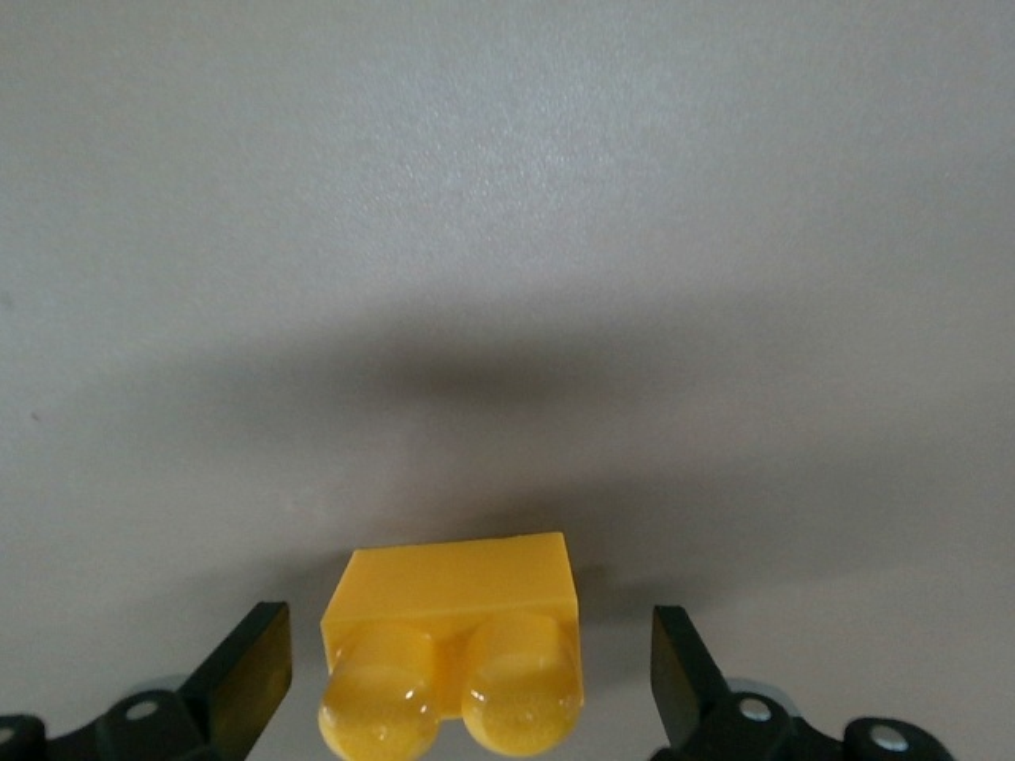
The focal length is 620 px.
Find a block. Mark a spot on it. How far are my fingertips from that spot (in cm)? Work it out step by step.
Where the fingertips would meet: pixel (473, 619), depth: about 16.4 cm
Block: pixel (452, 630), depth: about 15.4 cm
Forward = object depth - fingertip depth = 15.4 - 16.4 = -1.0 cm
Right of the fingertips: about -0.5 cm
Down from the fingertips: about -0.1 cm
Straight-line distance = sqrt(forward^2 + right^2 + down^2) = sqrt((-1.0)^2 + (-0.5)^2 + (-0.1)^2) = 1.1 cm
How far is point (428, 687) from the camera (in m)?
0.141
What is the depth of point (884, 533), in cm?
18.7
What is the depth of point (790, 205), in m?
0.165
